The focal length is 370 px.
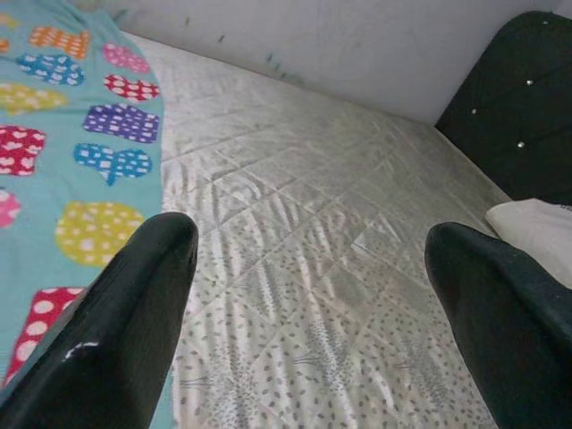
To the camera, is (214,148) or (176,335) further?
(214,148)

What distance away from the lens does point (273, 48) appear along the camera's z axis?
128.0cm

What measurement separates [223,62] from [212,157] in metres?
0.667

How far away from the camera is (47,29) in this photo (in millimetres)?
876

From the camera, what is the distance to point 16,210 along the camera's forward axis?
474mm

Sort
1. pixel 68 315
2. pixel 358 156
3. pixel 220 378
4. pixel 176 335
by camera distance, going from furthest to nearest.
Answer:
1. pixel 358 156
2. pixel 220 378
3. pixel 176 335
4. pixel 68 315

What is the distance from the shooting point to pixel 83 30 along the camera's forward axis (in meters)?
0.943

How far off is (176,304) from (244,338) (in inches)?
15.66

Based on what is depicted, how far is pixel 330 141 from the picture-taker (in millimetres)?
1057

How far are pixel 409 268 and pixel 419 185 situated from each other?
429mm

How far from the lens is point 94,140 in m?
0.645

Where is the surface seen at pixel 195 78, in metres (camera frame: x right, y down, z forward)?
(-0.274, -0.392, 1.038)

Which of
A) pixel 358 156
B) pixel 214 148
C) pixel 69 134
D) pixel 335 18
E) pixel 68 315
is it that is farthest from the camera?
pixel 335 18

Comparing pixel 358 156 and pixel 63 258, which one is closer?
pixel 63 258

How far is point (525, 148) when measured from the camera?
1264 millimetres

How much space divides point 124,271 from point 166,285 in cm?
1.1

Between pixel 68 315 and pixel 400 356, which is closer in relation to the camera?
pixel 68 315

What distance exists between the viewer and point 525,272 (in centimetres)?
7.1

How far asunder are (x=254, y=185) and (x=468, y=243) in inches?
25.94

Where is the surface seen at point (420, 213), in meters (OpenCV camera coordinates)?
(0.333, -0.002, 0.923)

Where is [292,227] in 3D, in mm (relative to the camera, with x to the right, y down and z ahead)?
(5, 25, 673)

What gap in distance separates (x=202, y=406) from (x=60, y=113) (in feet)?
1.935

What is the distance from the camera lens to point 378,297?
0.613 meters
